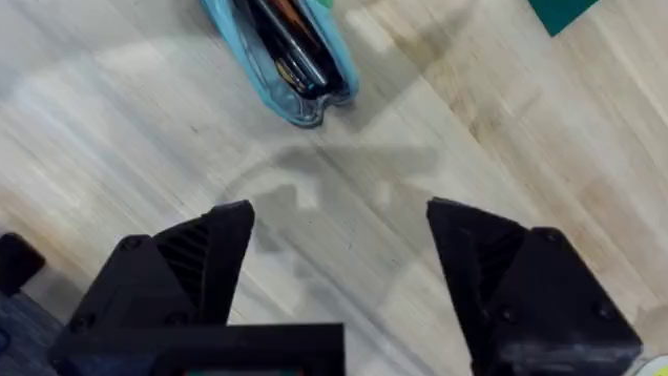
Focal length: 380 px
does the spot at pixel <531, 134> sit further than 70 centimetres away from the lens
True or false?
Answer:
false
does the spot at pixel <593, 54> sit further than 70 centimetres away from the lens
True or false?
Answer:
false
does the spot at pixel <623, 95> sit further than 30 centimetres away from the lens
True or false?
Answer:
true
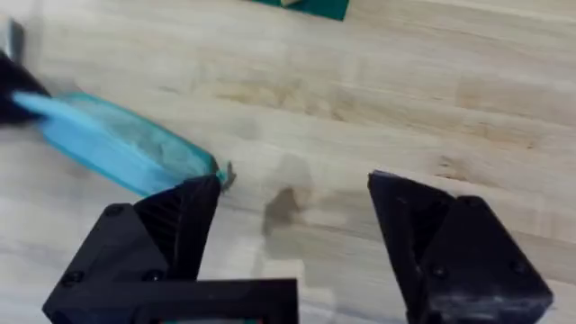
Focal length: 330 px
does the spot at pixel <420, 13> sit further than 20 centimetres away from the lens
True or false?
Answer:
true
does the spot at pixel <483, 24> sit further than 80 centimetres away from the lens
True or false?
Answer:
false
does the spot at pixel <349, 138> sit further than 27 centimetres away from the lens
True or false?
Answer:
true
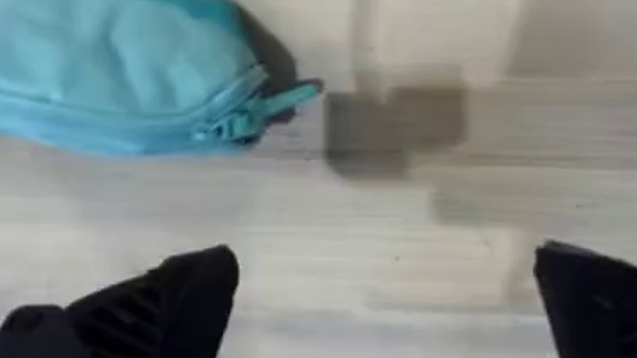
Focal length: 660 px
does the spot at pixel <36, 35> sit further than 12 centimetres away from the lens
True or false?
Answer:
true
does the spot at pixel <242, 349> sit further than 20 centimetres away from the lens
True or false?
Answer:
true
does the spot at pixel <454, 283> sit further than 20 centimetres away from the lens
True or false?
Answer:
true
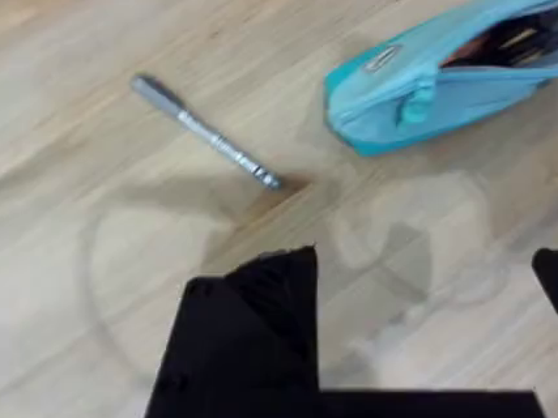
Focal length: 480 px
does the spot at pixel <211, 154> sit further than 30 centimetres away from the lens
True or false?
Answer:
true
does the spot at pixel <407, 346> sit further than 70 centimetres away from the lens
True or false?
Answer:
false
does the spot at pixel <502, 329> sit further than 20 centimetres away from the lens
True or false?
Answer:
true
